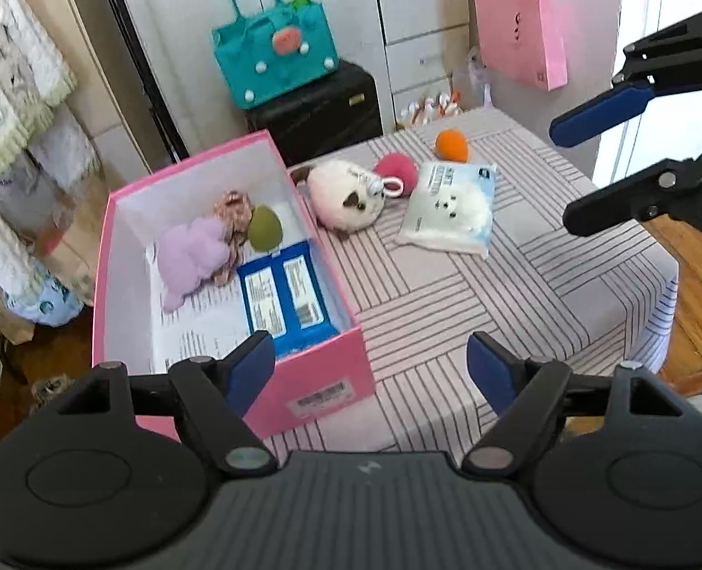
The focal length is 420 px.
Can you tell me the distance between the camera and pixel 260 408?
0.273m

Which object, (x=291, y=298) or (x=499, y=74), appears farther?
(x=499, y=74)

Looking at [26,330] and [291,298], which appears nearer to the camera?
[291,298]

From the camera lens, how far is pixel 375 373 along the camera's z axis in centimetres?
34.1

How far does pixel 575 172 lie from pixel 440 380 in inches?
12.72

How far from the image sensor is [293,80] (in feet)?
3.045

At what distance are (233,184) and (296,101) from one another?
59.7 cm

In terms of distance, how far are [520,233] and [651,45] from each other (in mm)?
279

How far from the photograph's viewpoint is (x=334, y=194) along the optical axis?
1.345 feet

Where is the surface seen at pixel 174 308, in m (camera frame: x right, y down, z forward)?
(-0.187, 0.027, 0.412)

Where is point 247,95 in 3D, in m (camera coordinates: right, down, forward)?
(-0.257, -0.453, 0.907)

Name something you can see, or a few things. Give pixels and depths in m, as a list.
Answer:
- pink box (320, 377): 0.268 m
- lilac plush (192, 254): 0.388 m
- green egg (264, 228): 0.426 m
- cat plush (345, 200): 0.407 m

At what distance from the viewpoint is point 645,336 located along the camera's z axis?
0.366 m

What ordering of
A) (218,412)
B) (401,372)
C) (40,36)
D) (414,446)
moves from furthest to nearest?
(40,36) > (401,372) > (414,446) > (218,412)

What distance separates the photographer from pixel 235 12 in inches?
34.34

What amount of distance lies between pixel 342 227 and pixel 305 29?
0.691 metres

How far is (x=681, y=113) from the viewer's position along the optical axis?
2.762 ft

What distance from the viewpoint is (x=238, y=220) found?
41.6 centimetres
